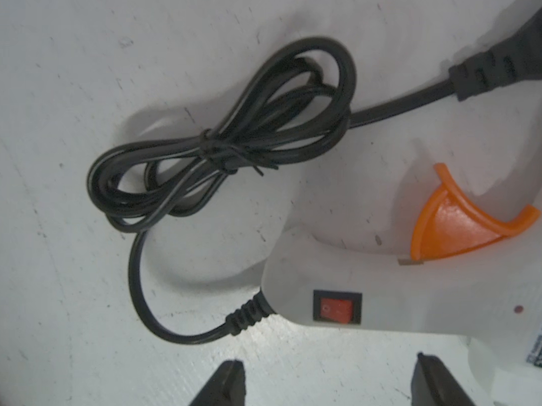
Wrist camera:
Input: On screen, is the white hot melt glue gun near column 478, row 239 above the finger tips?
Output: yes
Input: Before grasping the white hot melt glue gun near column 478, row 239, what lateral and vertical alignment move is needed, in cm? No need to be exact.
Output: 6 centimeters to the right; 2 centimeters up
